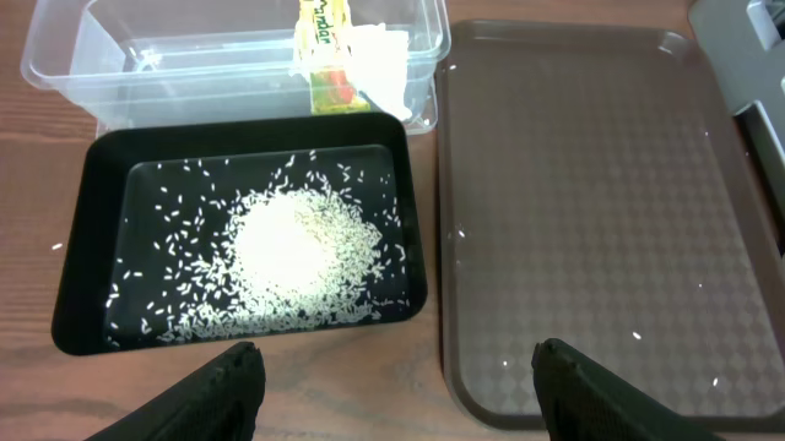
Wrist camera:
forward TCP travel left to the brown tray at pixel (608, 255) (inches): 9
L/R of the brown tray at pixel (608, 255) w.r.t. gripper: right
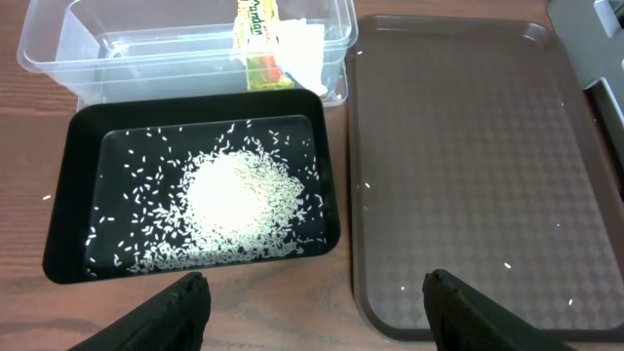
forward TCP travel left to the brown tray at pixel (486, 204) (inches): 9
L/R of the black tray at pixel (191, 121) w.r.t. gripper: left
